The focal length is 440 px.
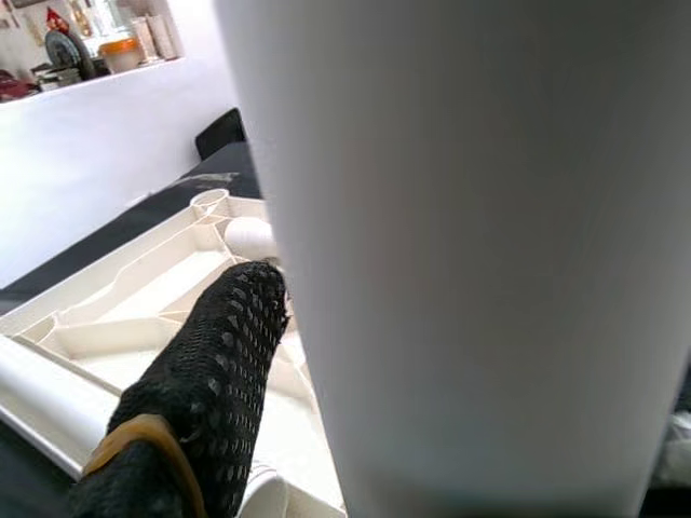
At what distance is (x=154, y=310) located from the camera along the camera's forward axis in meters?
0.370

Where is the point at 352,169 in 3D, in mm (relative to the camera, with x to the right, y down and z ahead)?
(1, -9, 48)

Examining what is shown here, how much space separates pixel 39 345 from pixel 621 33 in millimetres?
375

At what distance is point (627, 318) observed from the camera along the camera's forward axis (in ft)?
0.176

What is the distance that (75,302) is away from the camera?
1.245 feet

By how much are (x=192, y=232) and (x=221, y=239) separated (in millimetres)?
35

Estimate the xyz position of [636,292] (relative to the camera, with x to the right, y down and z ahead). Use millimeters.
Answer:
(35, 5, 52)

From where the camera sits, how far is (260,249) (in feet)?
1.275

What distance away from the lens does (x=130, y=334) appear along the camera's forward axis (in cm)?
30.8

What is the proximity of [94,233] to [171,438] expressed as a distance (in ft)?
1.952

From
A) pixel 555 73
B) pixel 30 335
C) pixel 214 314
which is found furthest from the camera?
pixel 30 335

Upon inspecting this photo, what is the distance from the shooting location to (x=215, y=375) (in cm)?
6.4

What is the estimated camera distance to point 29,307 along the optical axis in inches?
14.40

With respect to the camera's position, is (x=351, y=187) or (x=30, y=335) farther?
(x=30, y=335)

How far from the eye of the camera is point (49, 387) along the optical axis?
10.02 inches

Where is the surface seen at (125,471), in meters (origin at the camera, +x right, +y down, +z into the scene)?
(-0.032, 0.032, 0.061)

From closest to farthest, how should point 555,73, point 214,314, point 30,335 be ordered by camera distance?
point 555,73
point 214,314
point 30,335

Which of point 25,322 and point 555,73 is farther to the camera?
point 25,322

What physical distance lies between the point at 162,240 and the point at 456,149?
463 millimetres

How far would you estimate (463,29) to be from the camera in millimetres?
41
